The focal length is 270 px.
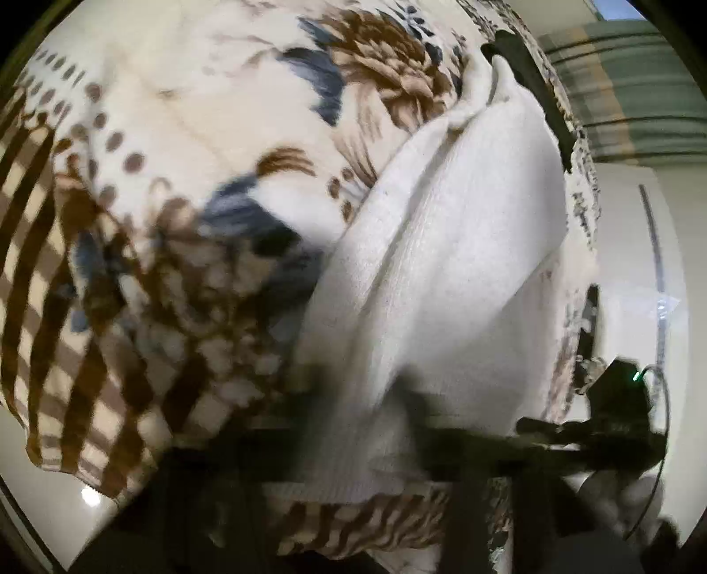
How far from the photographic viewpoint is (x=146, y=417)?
0.083 metres

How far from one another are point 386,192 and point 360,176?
0.019m

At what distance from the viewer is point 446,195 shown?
0.146 meters

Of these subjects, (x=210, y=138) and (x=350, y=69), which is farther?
(x=350, y=69)

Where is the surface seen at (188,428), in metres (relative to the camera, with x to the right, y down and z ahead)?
(-0.078, 0.062, 0.095)

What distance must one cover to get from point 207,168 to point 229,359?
87mm

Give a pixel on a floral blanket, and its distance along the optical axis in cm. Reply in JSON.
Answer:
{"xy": [168, 133], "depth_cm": 8.5}

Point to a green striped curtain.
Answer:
[628,80]

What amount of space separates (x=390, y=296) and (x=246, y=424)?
94 millimetres

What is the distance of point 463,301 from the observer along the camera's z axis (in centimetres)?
17.1

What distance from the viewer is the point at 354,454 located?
12.5 centimetres

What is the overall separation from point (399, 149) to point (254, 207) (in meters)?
0.106

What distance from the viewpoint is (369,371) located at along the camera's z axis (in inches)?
4.87

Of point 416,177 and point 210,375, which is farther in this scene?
point 416,177

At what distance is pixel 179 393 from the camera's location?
0.311ft

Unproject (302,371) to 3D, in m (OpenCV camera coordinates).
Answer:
(-0.027, 0.037, 0.125)

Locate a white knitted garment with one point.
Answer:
(464,247)

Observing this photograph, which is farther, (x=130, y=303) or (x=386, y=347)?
(x=386, y=347)

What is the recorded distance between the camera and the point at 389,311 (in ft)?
0.416

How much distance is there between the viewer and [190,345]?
0.099 m
